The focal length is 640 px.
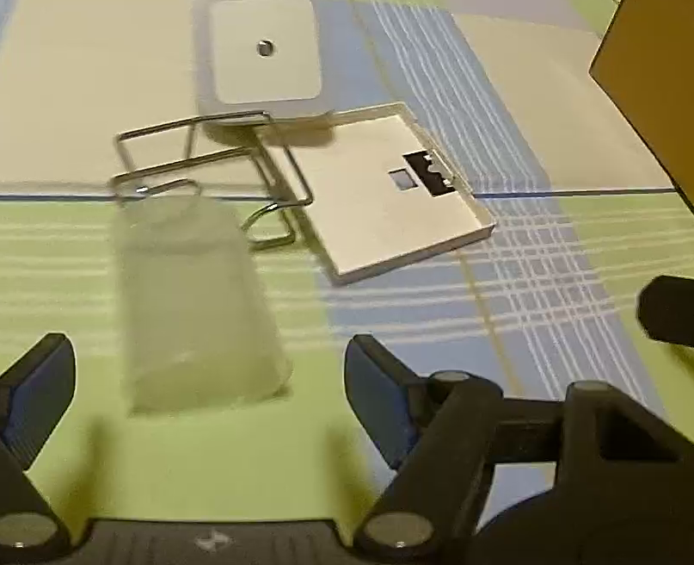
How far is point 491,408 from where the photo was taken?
0.325 feet

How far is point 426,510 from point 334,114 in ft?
0.848

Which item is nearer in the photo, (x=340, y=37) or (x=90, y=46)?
(x=90, y=46)

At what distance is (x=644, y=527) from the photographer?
0.212 feet

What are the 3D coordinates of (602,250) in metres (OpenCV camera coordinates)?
(0.134, -0.013, 0.315)

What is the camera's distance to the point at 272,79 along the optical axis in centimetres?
27.1

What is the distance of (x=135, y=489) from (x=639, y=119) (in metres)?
0.374

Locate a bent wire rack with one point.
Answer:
(204,176)

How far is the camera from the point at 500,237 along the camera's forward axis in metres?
0.300

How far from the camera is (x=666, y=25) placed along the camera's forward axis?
34.9cm

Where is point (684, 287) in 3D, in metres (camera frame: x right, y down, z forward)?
(0.095, 0.004, 0.162)

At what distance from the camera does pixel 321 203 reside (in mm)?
279

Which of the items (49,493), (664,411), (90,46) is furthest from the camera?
(90,46)

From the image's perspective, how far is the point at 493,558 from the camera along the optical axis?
0.203ft

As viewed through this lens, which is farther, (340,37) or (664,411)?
(340,37)

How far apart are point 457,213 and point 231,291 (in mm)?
121

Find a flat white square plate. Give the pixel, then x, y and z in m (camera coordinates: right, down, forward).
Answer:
(389,194), at (0.020, -0.040, 0.294)

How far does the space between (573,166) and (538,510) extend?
315 mm

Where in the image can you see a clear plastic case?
(199,306)

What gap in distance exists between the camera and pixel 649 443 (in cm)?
8.5
